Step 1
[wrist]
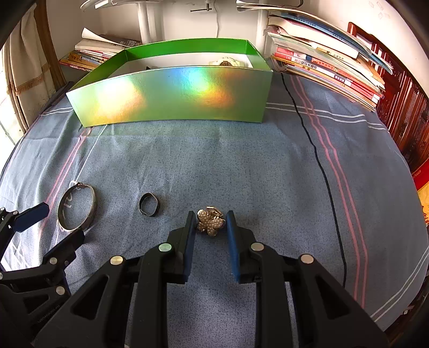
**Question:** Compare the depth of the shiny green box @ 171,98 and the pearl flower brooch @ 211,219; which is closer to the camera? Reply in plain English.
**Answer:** The pearl flower brooch is closest.

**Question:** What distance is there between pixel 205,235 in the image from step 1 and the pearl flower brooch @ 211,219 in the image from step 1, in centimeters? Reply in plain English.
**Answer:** 1.5 centimeters

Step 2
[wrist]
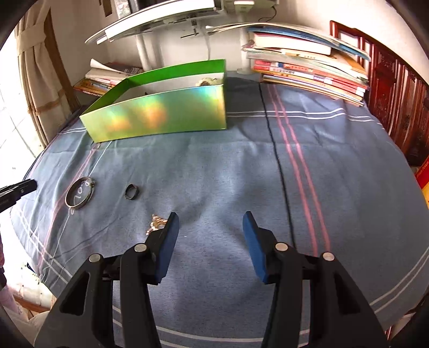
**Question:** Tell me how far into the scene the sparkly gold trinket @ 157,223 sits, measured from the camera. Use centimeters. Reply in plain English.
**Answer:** I'd say 15.3 centimeters.

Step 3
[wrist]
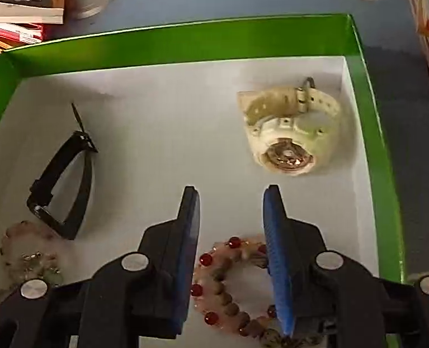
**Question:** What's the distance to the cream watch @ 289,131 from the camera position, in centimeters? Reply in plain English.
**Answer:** Maybe 18.8 centimeters.

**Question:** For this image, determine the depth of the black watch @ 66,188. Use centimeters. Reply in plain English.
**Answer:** That's 24.3 centimeters.

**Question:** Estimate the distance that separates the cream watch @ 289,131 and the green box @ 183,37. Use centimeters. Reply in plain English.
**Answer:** It's about 9.3 centimeters.

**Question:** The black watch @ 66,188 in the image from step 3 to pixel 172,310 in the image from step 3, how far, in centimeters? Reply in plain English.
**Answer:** My estimate is 19.6 centimeters.

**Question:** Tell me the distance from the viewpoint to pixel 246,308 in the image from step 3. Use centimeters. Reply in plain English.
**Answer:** I'd say 18.4 centimeters.

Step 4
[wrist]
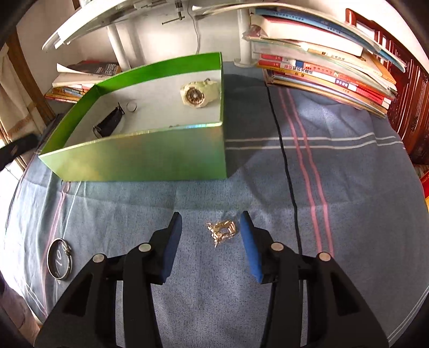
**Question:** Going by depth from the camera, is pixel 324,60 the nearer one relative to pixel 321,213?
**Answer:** No.

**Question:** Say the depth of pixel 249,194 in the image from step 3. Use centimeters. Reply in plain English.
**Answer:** The camera is 21.9 centimeters from pixel 249,194 in the image from step 3.

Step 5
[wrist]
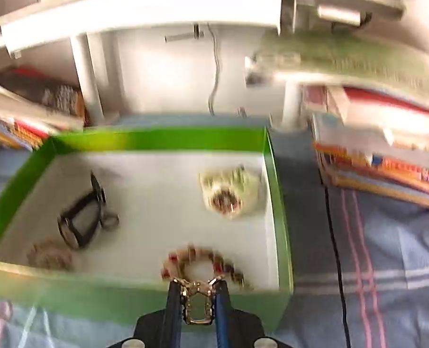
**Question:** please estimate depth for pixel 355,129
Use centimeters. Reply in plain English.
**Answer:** About 29.7 centimeters from the camera.

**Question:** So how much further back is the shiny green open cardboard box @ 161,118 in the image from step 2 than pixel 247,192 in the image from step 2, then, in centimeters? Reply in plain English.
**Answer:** About 6.5 centimeters.

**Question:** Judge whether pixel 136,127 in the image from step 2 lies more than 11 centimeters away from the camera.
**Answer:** Yes.

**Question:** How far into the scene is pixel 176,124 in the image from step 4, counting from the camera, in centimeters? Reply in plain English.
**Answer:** I'd estimate 22.7 centimeters.

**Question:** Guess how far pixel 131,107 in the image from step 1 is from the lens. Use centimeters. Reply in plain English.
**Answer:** About 17.9 centimeters from the camera.

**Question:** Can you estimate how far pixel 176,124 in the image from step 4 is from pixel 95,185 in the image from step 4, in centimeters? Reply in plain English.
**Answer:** They're about 14.6 centimeters apart.

